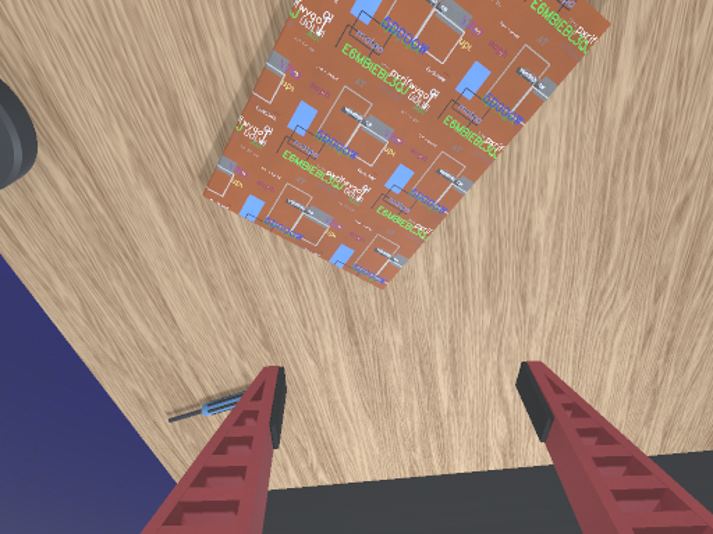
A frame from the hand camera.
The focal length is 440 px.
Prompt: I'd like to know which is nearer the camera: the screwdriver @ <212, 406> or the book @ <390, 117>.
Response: The book.

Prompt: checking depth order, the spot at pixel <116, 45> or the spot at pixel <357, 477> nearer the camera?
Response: The spot at pixel <116, 45>.

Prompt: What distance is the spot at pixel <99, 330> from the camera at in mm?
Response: 402mm.

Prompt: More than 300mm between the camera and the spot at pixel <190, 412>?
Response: Yep.

